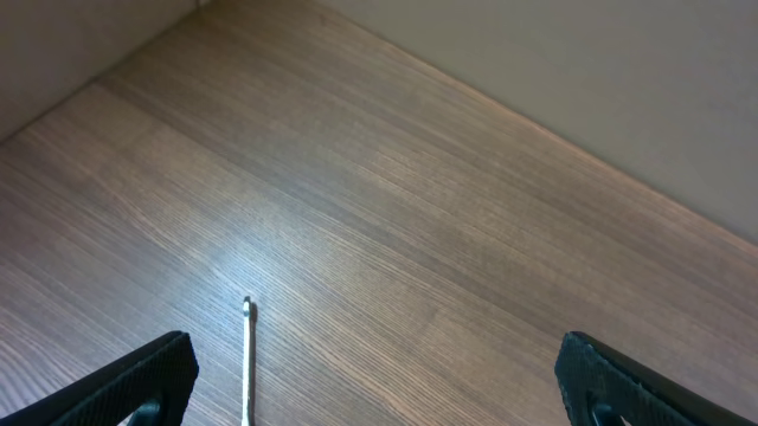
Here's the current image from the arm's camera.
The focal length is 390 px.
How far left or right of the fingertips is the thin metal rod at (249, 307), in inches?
4.7in to the left
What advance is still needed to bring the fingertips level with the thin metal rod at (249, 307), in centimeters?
~20.5cm
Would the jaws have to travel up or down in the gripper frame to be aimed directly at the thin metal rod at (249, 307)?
down
